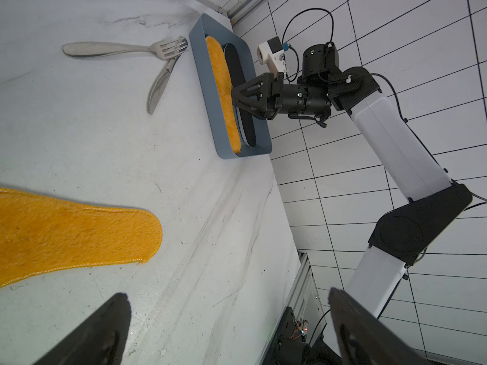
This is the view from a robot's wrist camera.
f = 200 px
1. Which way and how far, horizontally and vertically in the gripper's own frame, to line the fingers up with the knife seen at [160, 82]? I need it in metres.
It's 0.102 m left and 0.074 m up in the gripper's frame.
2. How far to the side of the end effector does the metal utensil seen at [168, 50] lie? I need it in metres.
Approximately 0.095 m left.
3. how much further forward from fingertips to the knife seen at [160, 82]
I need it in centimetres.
Looks like 30.3 cm.
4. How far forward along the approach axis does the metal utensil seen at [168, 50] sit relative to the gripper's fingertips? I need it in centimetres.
35.1 cm.
